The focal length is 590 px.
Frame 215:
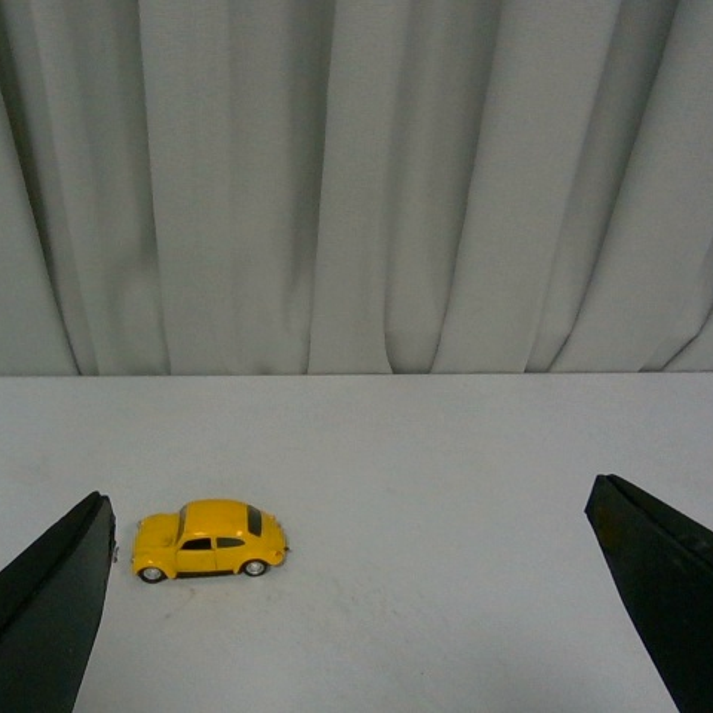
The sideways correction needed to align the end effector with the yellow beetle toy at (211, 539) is 2.0 in to the left.
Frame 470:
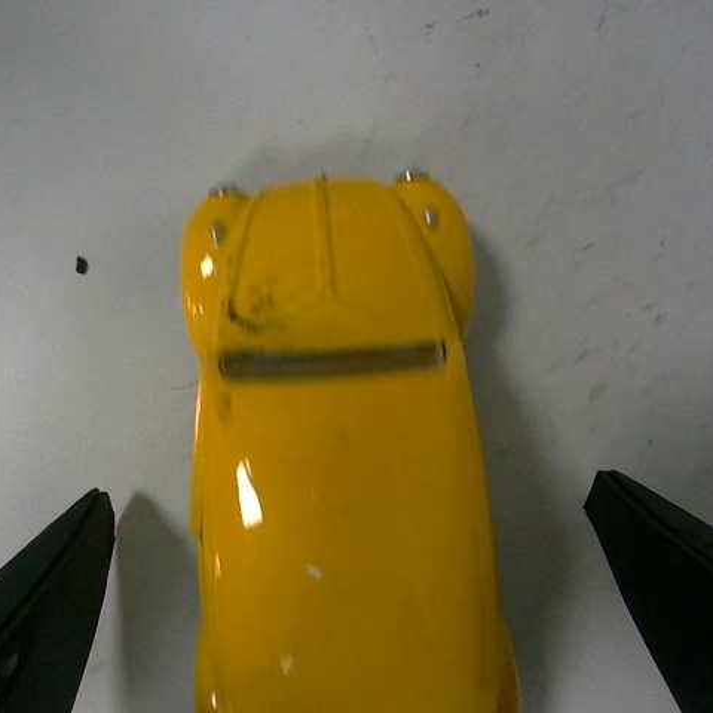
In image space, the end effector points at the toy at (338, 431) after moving up.
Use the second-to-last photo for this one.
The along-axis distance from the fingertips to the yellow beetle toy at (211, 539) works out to 7.4 in.
